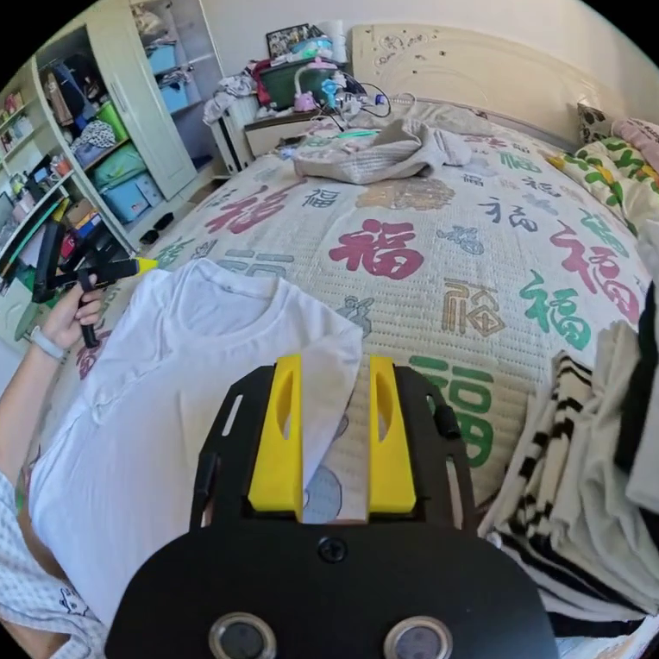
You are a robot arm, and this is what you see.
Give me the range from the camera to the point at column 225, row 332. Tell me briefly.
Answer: The point at column 225, row 332 has a depth from the camera of 0.25 m.
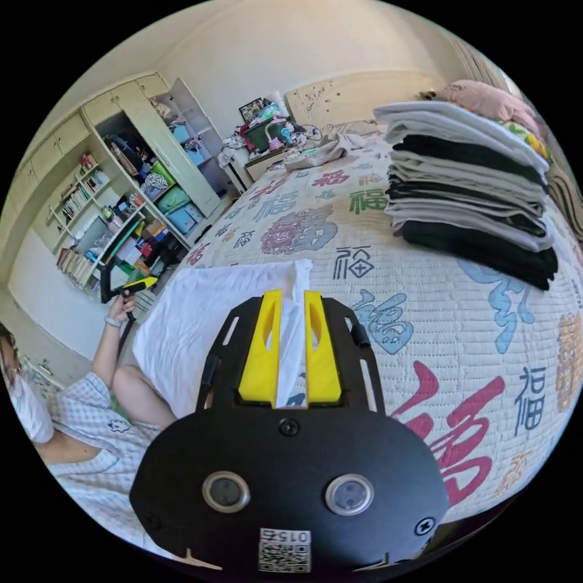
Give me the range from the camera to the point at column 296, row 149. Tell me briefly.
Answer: The point at column 296, row 149 has a depth from the camera of 0.93 m.
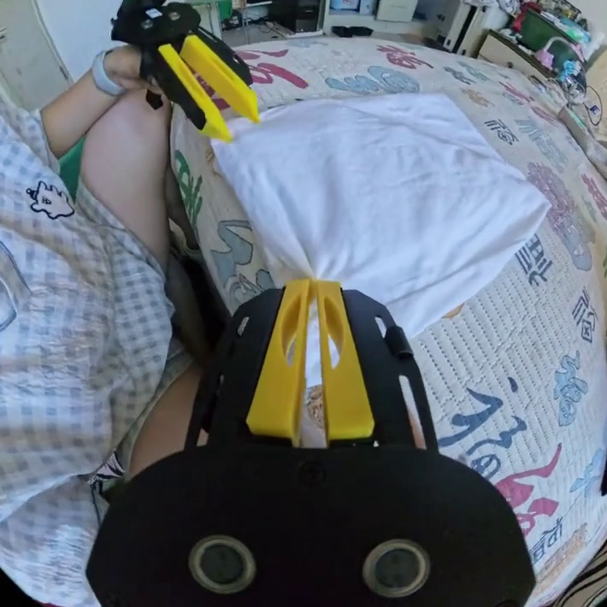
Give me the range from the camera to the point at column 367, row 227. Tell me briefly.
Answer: The point at column 367, row 227 has a depth from the camera of 0.16 m.
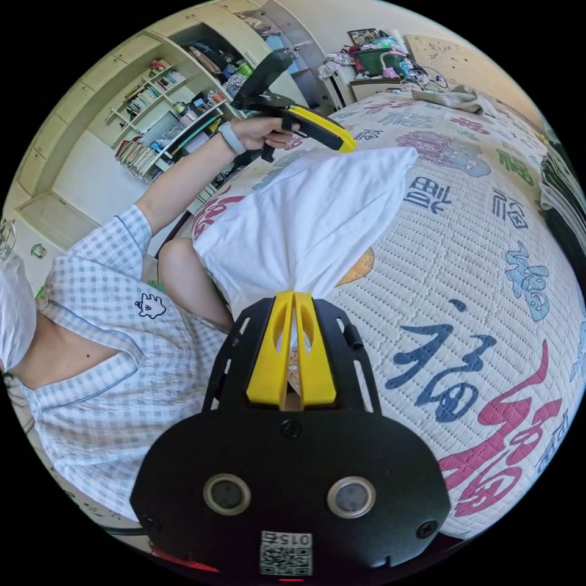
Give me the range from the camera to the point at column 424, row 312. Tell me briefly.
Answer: The point at column 424, row 312 has a depth from the camera of 0.11 m.
